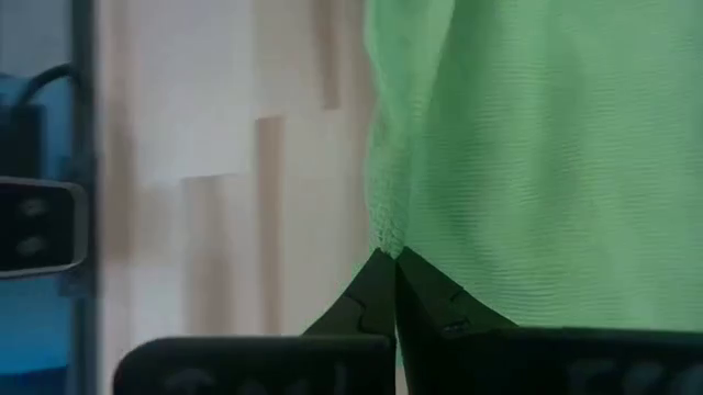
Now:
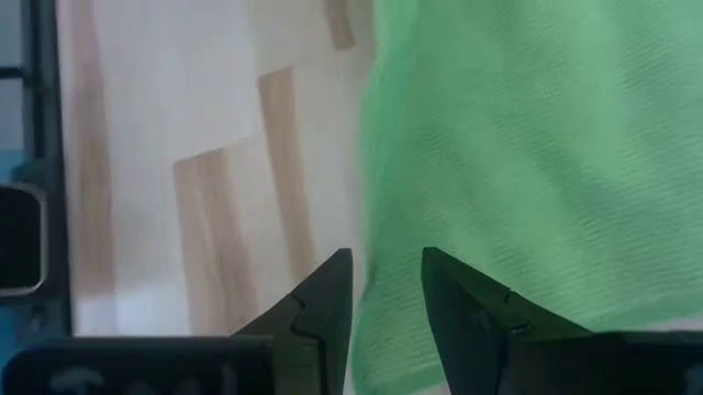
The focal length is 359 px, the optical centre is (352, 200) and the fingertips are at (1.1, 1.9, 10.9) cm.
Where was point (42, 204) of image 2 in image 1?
[77, 198]
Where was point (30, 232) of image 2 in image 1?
[68, 220]
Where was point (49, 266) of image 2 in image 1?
[87, 246]
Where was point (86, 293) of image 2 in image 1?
[111, 259]
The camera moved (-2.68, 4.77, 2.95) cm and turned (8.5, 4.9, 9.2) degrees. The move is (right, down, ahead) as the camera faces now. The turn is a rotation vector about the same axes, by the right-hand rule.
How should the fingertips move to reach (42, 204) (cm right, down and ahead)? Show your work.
In image 1: (77, 198)
Lens distortion: small
Without the rotation = (77, 198) rotated by (-8.5, -4.9, -9.2) degrees = (26, 304)
Parallax in y = 304 − 204 = 100 px
Pixels from centre = 304 − 200 = 104 px
Depth = (focal length × move down − pixels from centre × move ahead) ÷ parallax = (359 × 4.77 − 104 × 2.95) ÷ 100 = (1712.43 − 306.8) ÷ 100 = 1405.63 ÷ 100 = 14.1 cm
Right of the camera ≈ -12.4 cm
Down from the camera ≈ 0.2 cm
Offset = (right, down, depth) − fingertips = (-12.4, 0.2, 14.1) − (1.1, 1.9, 10.9) = (-13.5, -1.7, 3.2) cm
If I closed now, would that point be between the fingertips? no
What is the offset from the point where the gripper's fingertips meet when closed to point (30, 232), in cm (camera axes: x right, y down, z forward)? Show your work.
In image 1: (68, 220)
Lens distortion: small
Without the rotation = (68, 220) rotated by (-8.5, -4.9, -9.2) degrees = (17, 331)
Parallax in y = 331 − 232 = 99 px
Pixels from centre = 331 − 200 = 131 px
Depth = (focal length × move down − pixels from centre × move ahead) ÷ parallax = (359 × 4.77 − 131 × 2.95) ÷ 99 = (1712.43 − 386.45) ÷ 99 = 1325.98 ÷ 99 = 13.4 cm
Right of the camera ≈ -12.2 cm
Down from the camera ≈ 1.2 cm
Offset = (right, down, depth) − fingertips = (-12.2, 1.2, 13.4) − (1.1, 1.9, 10.9) = (-13.3, -0.7, 2.5) cm
If I closed now, would that point be between the fingertips? no
